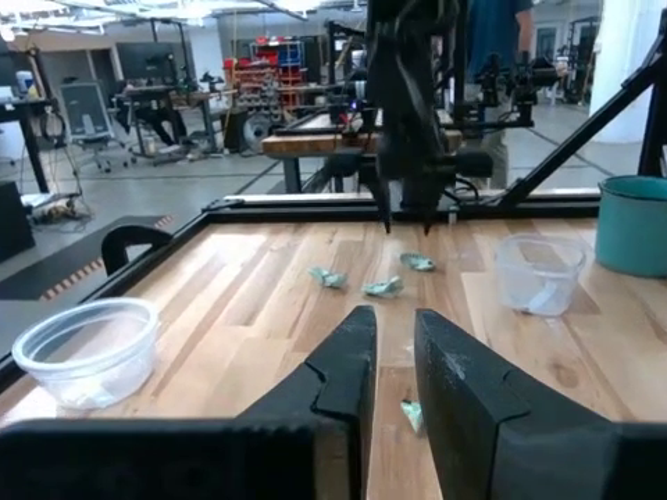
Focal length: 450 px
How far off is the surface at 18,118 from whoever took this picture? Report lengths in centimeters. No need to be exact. approx. 342 cm
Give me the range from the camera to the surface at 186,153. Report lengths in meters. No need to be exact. approx. 4.93 m
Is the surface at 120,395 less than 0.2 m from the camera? no
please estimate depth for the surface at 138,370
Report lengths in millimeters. approx. 379 mm
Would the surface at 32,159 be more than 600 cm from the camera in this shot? no
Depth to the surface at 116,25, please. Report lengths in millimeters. approx. 4615 mm
